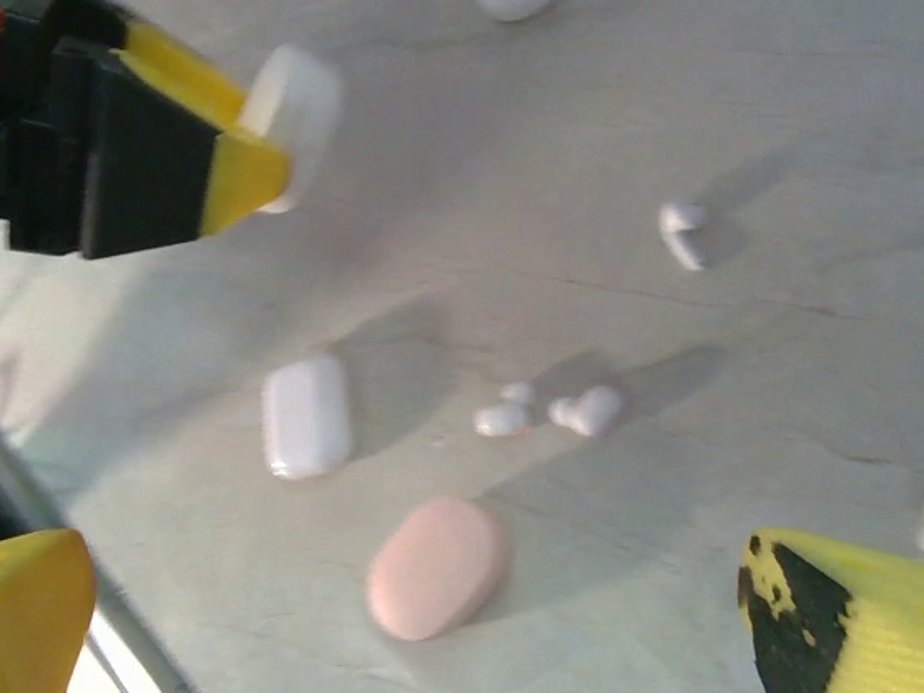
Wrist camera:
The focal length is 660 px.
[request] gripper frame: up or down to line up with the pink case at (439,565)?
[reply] Down
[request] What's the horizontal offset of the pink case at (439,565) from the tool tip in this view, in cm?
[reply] Right 1.1 centimeters
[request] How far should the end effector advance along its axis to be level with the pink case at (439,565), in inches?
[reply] Approx. 4.5 inches
